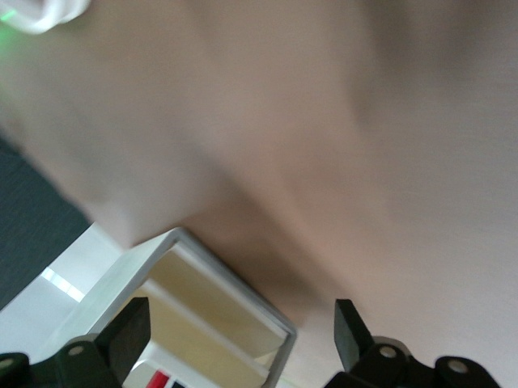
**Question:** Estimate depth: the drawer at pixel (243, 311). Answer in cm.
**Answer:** 55

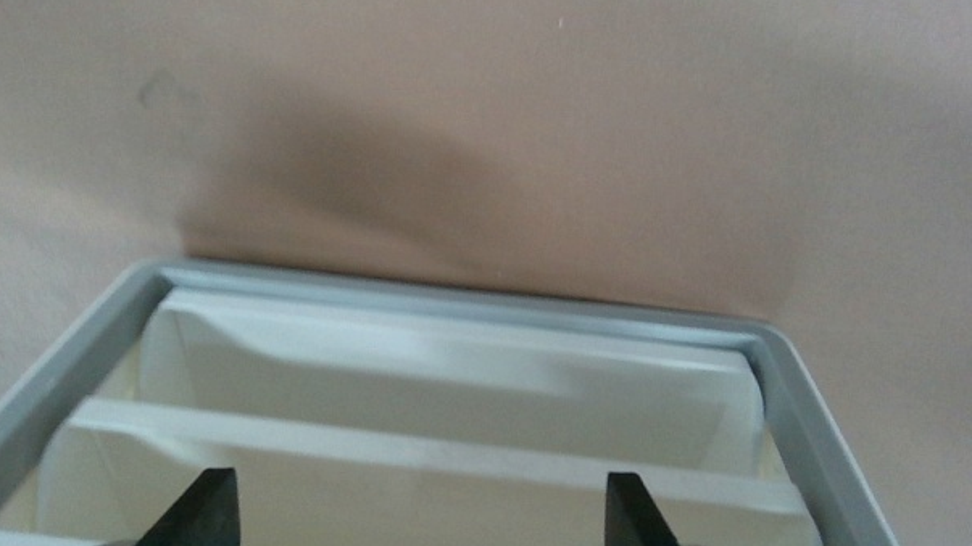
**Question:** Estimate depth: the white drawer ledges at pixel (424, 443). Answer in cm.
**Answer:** 21

